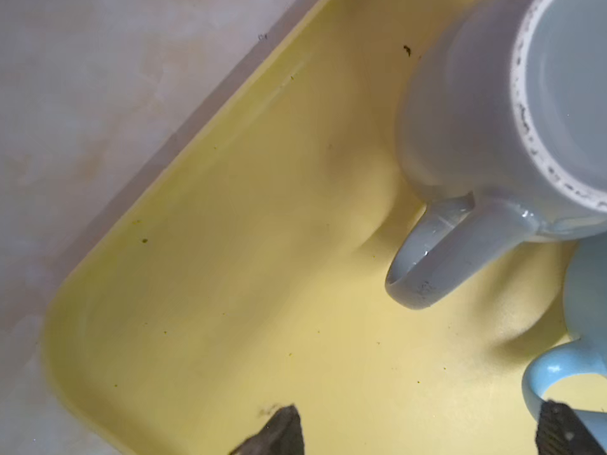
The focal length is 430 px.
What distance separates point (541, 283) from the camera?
17.8 cm

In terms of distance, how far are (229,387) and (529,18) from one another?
17.5cm

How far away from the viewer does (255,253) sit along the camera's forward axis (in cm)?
19.1

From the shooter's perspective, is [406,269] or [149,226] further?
[149,226]

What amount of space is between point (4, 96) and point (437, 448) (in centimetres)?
22.3

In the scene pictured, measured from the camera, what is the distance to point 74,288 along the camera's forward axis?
0.193 metres

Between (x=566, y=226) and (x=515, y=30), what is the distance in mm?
44

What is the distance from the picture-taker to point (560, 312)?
0.586ft

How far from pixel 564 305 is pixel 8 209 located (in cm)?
23.4

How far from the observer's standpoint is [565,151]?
0.078m

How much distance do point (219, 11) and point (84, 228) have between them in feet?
0.322

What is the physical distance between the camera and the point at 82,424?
0.208 meters

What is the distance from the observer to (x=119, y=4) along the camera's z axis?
18.9 centimetres

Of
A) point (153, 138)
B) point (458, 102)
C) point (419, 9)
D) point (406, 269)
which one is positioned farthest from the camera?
point (153, 138)

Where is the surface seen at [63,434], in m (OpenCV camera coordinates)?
(-0.090, 0.077, 0.209)

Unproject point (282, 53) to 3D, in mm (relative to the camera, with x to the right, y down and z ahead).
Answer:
(-7, -66, 176)

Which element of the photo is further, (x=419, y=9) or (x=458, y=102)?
(x=419, y=9)

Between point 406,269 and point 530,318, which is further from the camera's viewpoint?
point 530,318

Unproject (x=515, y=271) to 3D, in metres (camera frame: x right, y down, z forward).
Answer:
(0.096, 0.019, 0.179)

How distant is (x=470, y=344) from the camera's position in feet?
0.606

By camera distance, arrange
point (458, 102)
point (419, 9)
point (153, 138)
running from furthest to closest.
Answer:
point (153, 138) → point (419, 9) → point (458, 102)

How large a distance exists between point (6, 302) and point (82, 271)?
37 mm

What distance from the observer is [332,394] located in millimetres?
194
